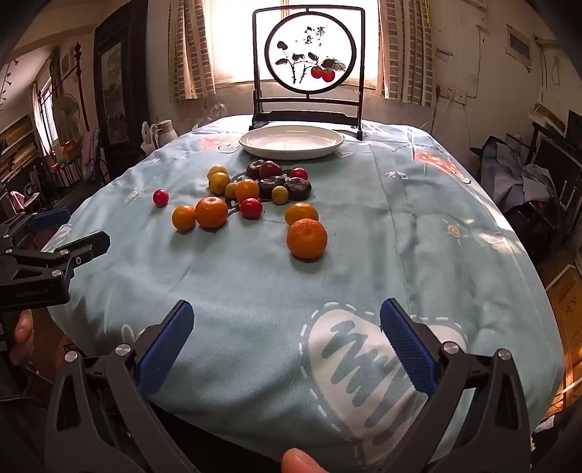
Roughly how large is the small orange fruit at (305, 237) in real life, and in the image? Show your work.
Real size ≈ 4.4 cm
Opposite edges: (286, 235), (327, 241)
Apparent size = sqrt((327 - 286)^2 + (241 - 235)^2) = 41 px
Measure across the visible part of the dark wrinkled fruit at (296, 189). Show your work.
Real size ≈ 3.7 cm
Opposite edges: (287, 189), (311, 189)
Apparent size = 311 - 287 = 24 px
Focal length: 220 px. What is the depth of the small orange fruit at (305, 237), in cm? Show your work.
Distance from the camera = focal length * real size / apparent size = 220 * 4.4 / 41 = 23.6 cm
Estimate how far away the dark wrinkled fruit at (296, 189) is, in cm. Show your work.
Distance from the camera = focal length * real size / apparent size = 220 * 3.7 / 24 = 33.9 cm
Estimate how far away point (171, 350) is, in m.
0.08
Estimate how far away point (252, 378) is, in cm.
14.0
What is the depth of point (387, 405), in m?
0.11
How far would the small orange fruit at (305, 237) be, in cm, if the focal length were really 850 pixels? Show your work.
Distance from the camera = focal length * real size / apparent size = 850 * 4.4 / 41 = 91.2 cm
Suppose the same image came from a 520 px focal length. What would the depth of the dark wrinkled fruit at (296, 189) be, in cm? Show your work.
Distance from the camera = focal length * real size / apparent size = 520 * 3.7 / 24 = 80.2 cm
